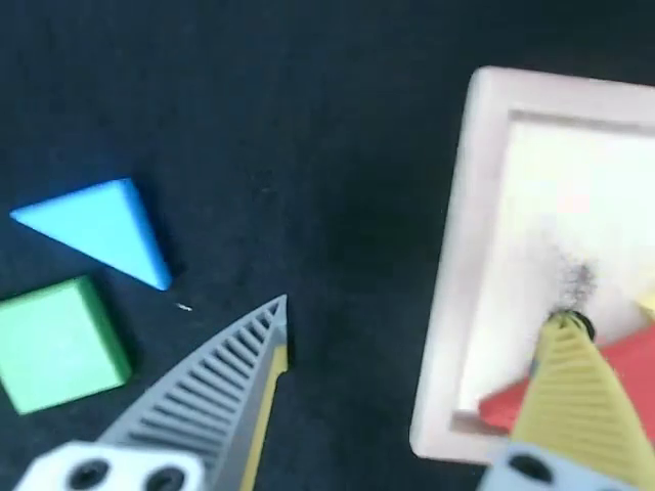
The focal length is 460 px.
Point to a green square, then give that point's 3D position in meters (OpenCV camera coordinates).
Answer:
(57, 343), at (-0.078, 0.031, 0.140)

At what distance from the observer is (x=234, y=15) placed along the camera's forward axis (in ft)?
0.42

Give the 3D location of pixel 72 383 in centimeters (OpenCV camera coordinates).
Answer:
(-7.5, 4.4, 14.3)

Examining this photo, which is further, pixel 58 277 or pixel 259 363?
pixel 58 277

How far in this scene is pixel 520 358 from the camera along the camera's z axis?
0.15 meters

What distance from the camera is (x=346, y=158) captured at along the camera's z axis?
0.14 m

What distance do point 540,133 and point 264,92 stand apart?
7.8 centimetres

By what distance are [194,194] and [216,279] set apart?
1.06 inches

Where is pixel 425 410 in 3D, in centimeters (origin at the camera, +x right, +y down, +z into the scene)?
(3.4, 5.4, 14.8)

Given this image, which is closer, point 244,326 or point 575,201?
point 244,326

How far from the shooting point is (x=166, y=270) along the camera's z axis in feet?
0.46

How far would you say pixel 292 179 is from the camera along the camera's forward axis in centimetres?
13.8

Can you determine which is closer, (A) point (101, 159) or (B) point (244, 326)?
(B) point (244, 326)

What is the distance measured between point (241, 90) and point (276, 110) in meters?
0.01

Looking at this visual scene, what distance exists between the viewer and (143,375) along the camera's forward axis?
0.498 feet

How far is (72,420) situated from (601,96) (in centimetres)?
18.9

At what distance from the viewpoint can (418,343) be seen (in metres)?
0.15

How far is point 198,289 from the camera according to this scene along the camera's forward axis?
0.14 m

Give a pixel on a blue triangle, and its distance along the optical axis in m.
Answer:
(96, 230), 0.133 m
